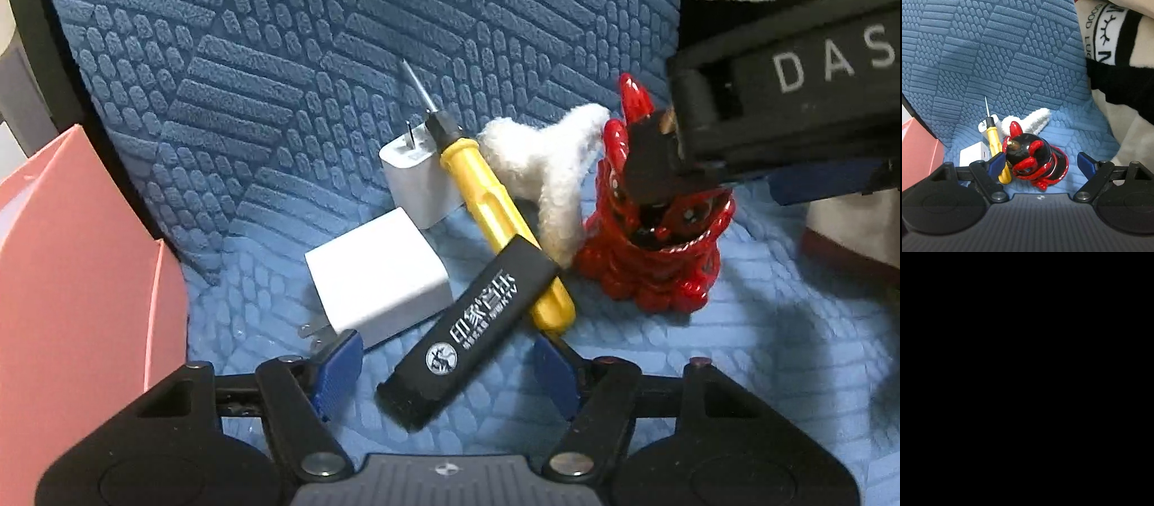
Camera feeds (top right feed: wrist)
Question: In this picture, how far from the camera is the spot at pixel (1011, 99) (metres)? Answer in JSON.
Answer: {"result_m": 0.227}

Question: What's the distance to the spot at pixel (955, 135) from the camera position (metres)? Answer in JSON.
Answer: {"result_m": 0.283}

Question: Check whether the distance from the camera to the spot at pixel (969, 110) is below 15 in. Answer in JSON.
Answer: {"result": true}

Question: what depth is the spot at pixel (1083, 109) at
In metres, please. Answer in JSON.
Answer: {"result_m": 0.241}

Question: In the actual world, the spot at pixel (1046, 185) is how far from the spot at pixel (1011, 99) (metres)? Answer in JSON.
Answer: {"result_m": 0.141}

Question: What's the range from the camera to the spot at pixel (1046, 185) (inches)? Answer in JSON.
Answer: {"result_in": 7.1}

